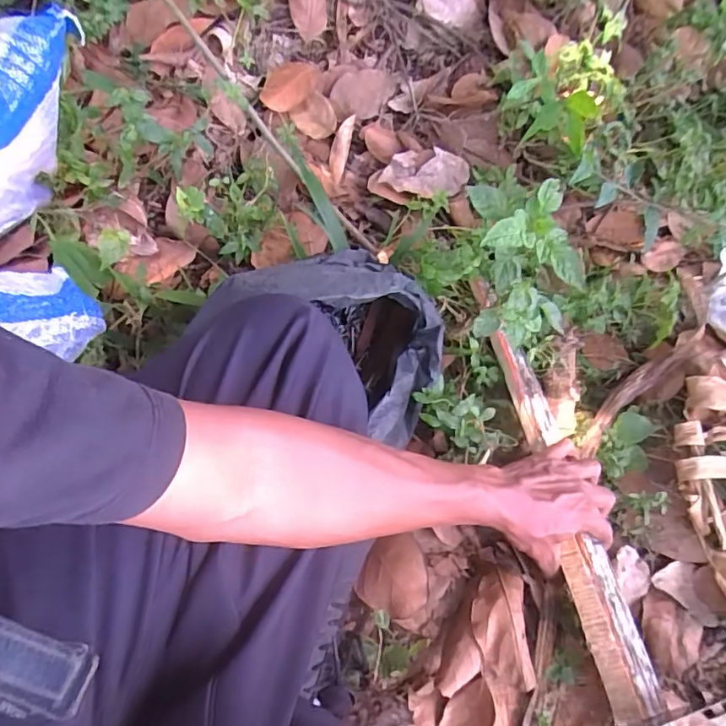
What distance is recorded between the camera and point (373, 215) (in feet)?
2.266

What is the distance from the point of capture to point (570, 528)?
467mm

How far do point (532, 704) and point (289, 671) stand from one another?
22.7cm

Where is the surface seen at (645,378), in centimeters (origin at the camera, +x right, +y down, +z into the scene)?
(31.5, 1.7, 58.7)

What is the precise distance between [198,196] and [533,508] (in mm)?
453

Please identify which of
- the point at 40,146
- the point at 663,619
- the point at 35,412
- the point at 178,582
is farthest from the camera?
the point at 40,146

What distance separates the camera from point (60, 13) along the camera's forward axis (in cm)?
53.9

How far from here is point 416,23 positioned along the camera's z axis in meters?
0.787

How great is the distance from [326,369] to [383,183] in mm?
359

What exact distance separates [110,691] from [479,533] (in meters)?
0.337

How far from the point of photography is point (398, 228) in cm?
67.7

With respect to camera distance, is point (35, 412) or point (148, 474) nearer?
point (35, 412)

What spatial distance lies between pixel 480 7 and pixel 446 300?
0.515 m

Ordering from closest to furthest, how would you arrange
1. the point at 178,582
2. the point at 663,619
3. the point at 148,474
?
the point at 148,474 < the point at 178,582 < the point at 663,619

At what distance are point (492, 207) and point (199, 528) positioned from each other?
33.1 cm

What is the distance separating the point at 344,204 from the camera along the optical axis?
27.48 inches

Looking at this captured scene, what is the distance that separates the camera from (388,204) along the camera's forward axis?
68.6 cm

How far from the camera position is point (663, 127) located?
2.552ft

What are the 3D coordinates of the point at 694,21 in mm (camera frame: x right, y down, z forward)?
(508, -522, 798)

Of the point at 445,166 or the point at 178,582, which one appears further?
the point at 445,166

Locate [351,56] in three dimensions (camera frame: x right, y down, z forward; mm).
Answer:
(-14, -433, 771)

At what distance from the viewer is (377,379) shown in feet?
1.967
